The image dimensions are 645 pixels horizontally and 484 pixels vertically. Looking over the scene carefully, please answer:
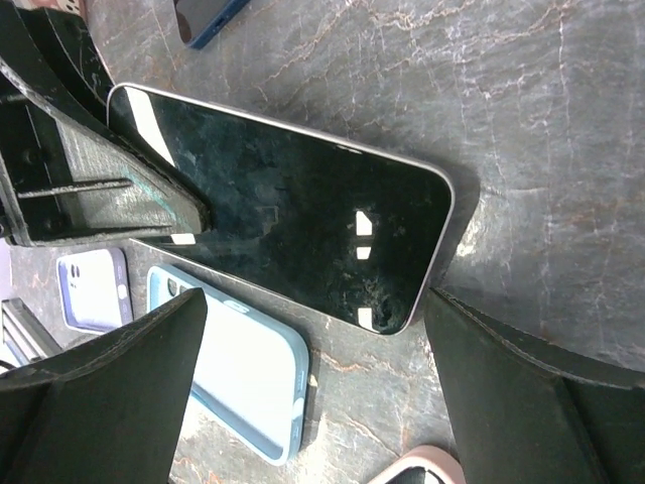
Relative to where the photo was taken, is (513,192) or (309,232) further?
(309,232)

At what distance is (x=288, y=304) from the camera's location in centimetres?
20.6

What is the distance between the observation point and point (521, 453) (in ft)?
0.26

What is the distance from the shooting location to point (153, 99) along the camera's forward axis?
15.8cm

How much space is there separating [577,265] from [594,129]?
0.134ft

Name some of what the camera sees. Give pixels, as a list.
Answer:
- black glass screen (291, 217)

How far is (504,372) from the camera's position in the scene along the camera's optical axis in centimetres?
8.7

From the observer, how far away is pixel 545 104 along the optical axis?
0.402 feet

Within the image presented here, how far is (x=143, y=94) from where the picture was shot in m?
0.16

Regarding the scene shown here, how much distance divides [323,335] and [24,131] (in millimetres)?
158

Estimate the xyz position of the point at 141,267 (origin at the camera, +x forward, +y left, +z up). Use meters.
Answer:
(0.314, 0.143, -0.020)

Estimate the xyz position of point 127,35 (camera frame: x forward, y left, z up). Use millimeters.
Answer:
(302, 150, 161)

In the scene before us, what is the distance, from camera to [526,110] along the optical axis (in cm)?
12.6

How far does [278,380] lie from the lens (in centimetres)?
21.1

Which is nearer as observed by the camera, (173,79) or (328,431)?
(328,431)

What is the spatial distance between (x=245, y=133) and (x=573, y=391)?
13.0cm
